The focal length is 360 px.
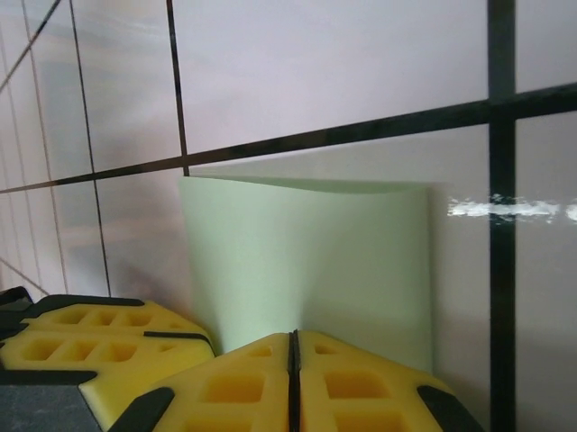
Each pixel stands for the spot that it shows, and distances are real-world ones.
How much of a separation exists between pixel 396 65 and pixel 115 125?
141 millimetres

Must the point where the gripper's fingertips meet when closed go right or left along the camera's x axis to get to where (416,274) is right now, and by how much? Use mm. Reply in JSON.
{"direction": "right", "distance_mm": 23}

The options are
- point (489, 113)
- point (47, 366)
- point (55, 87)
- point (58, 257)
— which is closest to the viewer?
point (489, 113)

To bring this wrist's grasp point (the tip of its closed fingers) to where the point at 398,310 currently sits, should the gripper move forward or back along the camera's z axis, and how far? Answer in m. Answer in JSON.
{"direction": "back", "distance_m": 0.019}

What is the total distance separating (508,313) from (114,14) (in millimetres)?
179

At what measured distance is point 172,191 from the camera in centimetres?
13.6

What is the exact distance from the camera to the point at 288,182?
9.3 centimetres

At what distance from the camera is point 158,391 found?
63 mm

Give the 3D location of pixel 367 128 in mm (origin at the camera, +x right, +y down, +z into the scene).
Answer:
(17, -19, 75)

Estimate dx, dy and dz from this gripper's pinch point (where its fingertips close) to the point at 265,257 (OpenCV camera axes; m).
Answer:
(-0.009, -0.023, 0.009)

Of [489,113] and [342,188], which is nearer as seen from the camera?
[489,113]

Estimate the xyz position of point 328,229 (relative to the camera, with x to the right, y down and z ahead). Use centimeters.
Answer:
(1.0, 0.2, 8.5)

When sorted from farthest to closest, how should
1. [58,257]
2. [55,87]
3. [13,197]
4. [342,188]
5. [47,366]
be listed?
[13,197], [58,257], [55,87], [47,366], [342,188]

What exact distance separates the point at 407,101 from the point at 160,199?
108 mm

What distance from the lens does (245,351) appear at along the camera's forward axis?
0.257 feet

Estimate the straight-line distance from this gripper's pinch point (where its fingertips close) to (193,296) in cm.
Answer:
5.8

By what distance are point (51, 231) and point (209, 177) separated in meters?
0.236

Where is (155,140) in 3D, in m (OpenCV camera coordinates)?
(-0.052, -0.031, 0.140)

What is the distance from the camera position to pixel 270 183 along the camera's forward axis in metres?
0.097

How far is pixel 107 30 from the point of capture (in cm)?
15.8

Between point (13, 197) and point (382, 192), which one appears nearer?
point (382, 192)

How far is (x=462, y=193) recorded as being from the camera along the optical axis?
0.063 metres

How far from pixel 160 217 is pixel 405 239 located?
106 millimetres

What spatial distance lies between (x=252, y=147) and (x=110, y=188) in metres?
0.114

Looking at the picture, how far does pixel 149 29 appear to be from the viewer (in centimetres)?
13.2

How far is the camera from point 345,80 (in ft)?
0.251
